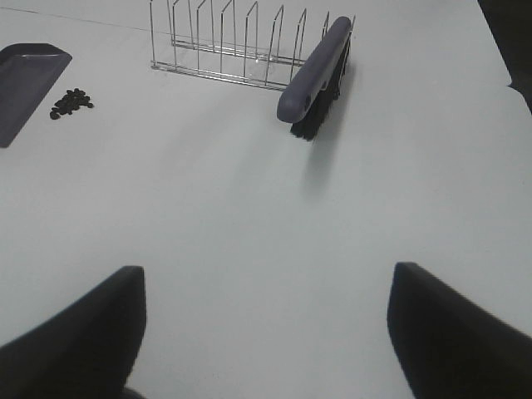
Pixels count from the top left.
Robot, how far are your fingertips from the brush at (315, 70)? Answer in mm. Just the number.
372
